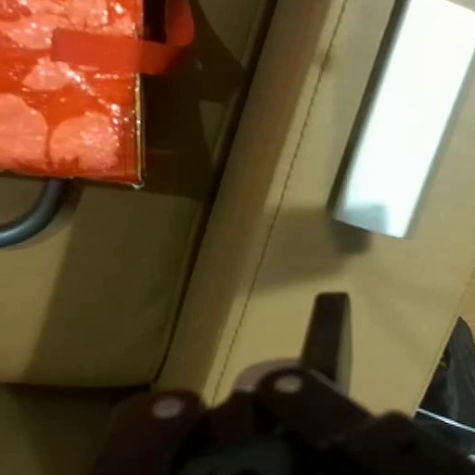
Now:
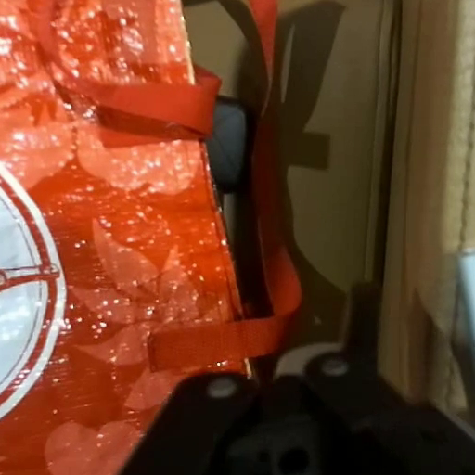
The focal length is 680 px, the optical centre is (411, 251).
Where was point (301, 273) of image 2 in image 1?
[196, 20]
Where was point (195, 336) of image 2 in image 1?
[96, 40]
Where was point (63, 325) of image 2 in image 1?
out of view
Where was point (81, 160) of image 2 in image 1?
out of view
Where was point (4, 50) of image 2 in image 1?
out of view
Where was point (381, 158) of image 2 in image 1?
out of view
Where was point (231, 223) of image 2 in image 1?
out of view
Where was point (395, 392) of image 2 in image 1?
on the gripper
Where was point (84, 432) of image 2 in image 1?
out of view
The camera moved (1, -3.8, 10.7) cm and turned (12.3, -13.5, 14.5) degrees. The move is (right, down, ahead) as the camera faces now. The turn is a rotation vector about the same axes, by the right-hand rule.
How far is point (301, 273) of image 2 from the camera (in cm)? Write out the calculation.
Same point in image 1: (196, 20)
Lens distortion: small
Corrected for the turn = (196, 20) rotated by (-12.3, 13.5, -14.5) degrees = (339, 216)
Shift in y = 216 − 273 = -57 px
Pixels from centre = 216 − 251 = -35 px
Depth = (focal length × move down − pixels from centre × move ahead) ÷ shift = (680 × (-3.8) − (-35) × 10.7) ÷ (-57) = (-2584 − (-374.5)) ÷ (-57) = -2209.5 ÷ (-57) = 38.8 cm
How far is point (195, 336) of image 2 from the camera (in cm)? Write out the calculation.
Same point in image 1: (96, 40)
Lens distortion: small
Corrected for the turn = (96, 40) rotated by (-12.3, 13.5, -14.5) degrees = (260, 258)
Shift in y = 258 − 336 = -78 px
Pixels from centre = 258 − 251 = 7 px
Depth = (focal length × move down − pixels from centre × move ahead) ÷ shift = (680 × (-3.8) − 7 × 10.7) ÷ (-78) = (-2584 − 74.9) ÷ (-78) = -2658.9 ÷ (-78) = 34.1 cm
